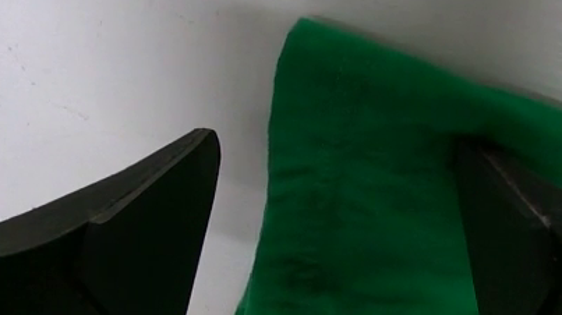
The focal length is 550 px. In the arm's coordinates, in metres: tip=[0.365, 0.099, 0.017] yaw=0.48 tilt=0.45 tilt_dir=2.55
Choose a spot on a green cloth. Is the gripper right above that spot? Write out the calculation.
Green cloth: pixel (364, 216)
Spot straight below the gripper: (338, 133)
Gap right in the picture ≈ 0.008 m
Gap up in the picture ≈ -0.029 m
Picture right, in the arm's axes = (cos(yaw), sin(yaw)) = (cos(0.48), sin(0.48)) = (0.887, 0.462)
Picture up, in the arm's axes = (-sin(yaw), cos(yaw)) = (-0.462, 0.887)
Move = gap right * picture right + gap up * picture up = 0.008 * (0.887, 0.462) + (-0.029) * (-0.462, 0.887) = (0.020, -0.022) m
Goal = tip + move = (0.365, 0.099) + (0.020, -0.022) = (0.385, 0.077) m
Distance to move = sqrt(0.020^2 + (-0.022)^2) = 0.030 m
Lined up (within 0.02 m)? 0.030 >= 0.02, so no
